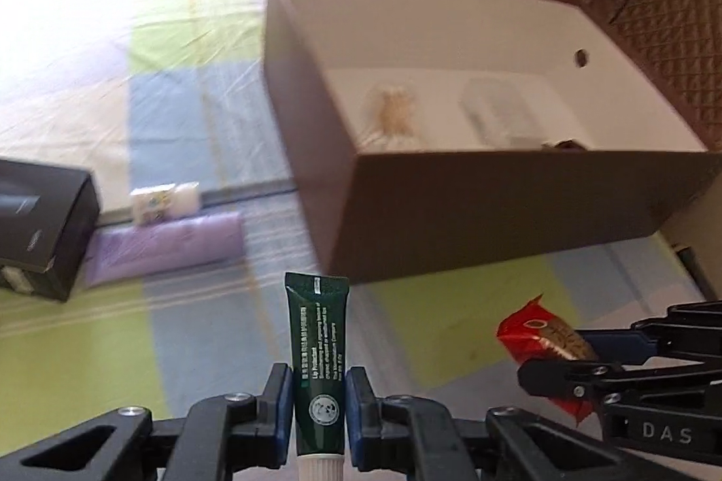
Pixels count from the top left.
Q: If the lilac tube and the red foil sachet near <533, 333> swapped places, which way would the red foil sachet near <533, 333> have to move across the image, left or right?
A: Left
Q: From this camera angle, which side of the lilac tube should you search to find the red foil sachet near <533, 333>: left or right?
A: Right
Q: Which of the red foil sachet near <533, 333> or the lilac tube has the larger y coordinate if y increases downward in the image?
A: The red foil sachet
